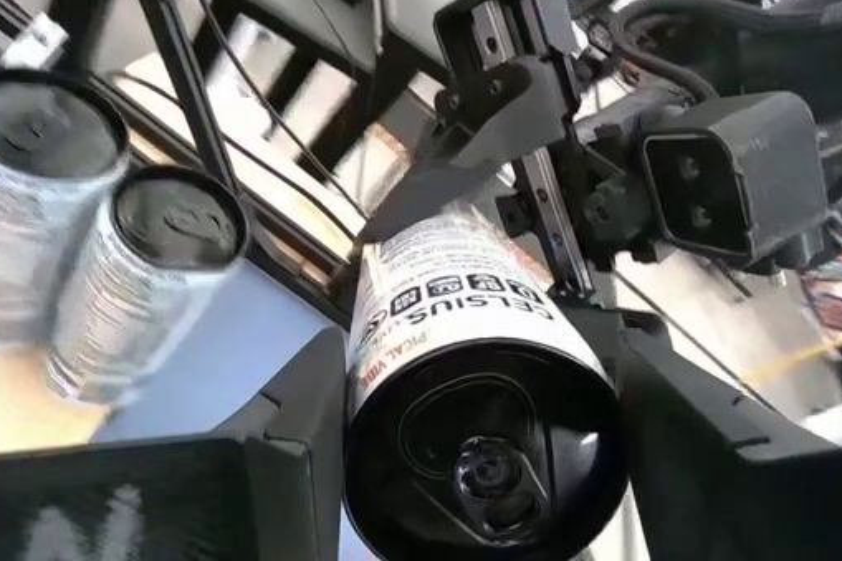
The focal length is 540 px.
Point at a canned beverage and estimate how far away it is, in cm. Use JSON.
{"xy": [167, 239], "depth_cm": 20.5}
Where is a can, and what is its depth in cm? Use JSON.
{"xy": [35, 156], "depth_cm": 18.8}
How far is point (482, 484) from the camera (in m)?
0.088
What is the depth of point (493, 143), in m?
0.180
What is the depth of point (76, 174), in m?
0.195
